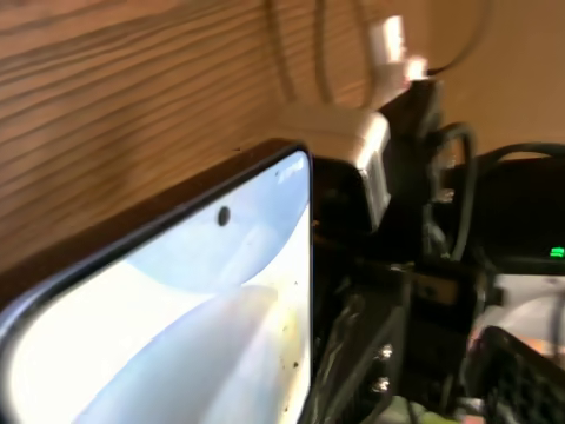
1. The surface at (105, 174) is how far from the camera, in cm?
21.9
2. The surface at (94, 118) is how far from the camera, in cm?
21.3
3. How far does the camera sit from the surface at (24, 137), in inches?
7.3
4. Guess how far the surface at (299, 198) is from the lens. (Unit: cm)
10.0
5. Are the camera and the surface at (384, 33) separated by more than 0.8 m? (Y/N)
N
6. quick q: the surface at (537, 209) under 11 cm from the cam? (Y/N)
N
